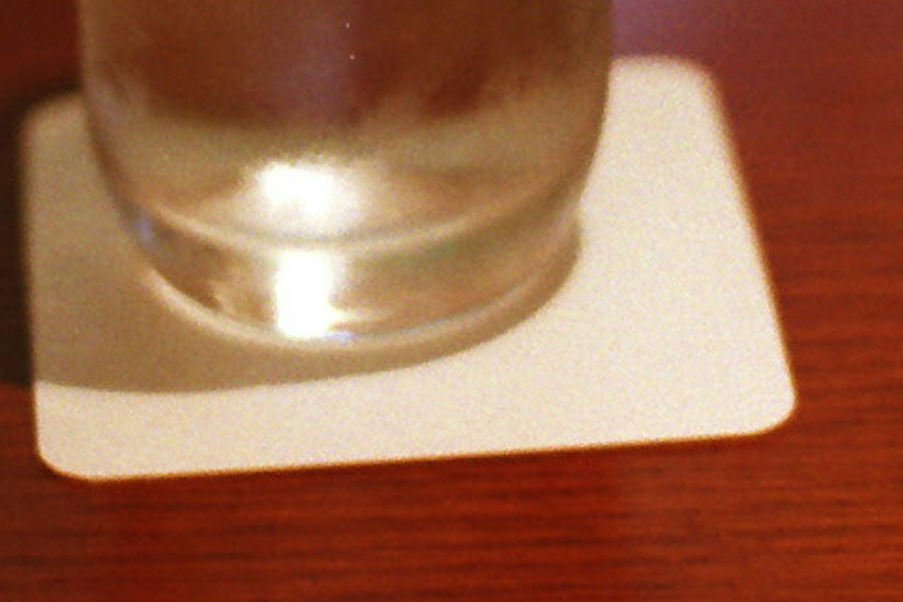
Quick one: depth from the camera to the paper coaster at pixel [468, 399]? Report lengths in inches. 19.5 inches.
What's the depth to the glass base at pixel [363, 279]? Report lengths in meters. 0.503 meters.
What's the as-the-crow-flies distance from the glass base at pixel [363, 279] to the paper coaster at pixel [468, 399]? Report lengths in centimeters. 1.9 centimeters.
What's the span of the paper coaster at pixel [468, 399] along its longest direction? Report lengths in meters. 0.087 meters.
